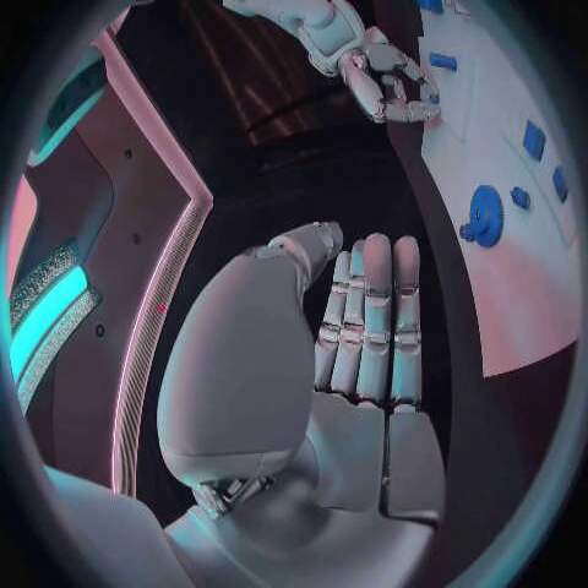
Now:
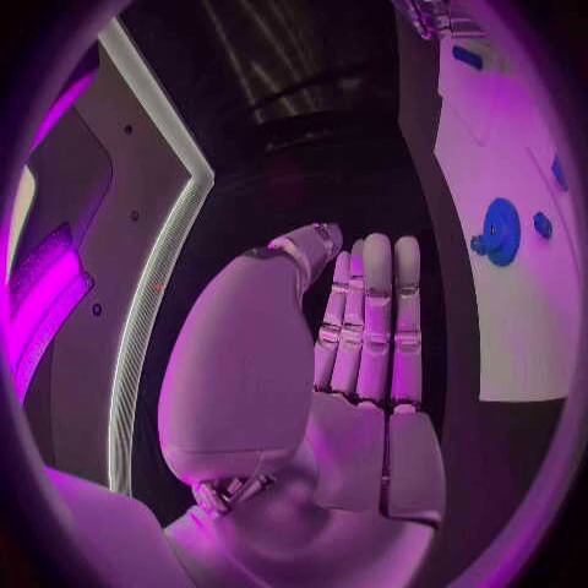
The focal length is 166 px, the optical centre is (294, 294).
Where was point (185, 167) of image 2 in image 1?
[185, 190]
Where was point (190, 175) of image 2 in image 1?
[190, 199]
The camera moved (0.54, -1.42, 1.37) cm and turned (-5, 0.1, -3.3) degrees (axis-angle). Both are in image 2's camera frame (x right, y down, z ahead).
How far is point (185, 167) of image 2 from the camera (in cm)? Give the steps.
Match in image 1: (185, 190)
Lens distortion: too large to triangulate
Depth ≈ 123.3 cm
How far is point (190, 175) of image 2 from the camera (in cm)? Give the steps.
Match in image 1: (190, 199)
Lens distortion: too large to triangulate
Depth ≈ 128.5 cm
